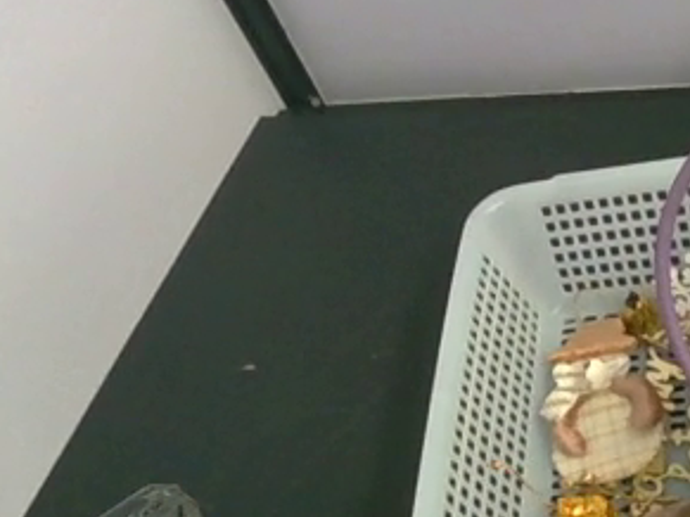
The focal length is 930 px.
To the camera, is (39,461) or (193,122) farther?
(193,122)

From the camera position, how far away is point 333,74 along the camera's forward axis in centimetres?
105.2

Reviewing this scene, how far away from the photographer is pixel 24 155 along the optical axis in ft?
2.573

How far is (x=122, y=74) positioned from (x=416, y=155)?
0.274 metres

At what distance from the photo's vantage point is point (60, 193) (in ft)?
2.674

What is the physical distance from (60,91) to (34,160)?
6.3 centimetres

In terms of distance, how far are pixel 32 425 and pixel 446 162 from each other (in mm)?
414

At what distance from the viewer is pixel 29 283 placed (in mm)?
794

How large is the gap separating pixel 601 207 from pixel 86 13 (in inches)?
18.53

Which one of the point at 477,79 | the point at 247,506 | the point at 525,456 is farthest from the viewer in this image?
the point at 477,79

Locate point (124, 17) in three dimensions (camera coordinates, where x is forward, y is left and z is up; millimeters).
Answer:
(867, 194, 216)

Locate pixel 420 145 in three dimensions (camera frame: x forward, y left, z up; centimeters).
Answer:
(90.4, -7.5, 11.0)

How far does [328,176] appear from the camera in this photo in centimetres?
92.9

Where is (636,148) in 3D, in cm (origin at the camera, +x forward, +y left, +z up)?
(78.7, -25.5, 9.7)

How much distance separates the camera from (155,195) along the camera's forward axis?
2.989ft

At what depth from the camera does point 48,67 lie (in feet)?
2.626

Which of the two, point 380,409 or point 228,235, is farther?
point 228,235

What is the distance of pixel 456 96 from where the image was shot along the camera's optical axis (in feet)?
3.288

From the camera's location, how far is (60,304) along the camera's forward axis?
82.0cm

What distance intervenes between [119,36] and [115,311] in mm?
244

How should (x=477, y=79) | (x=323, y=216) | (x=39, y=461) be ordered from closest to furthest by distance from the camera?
(x=39, y=461) < (x=323, y=216) < (x=477, y=79)

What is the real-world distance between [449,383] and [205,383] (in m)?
0.288
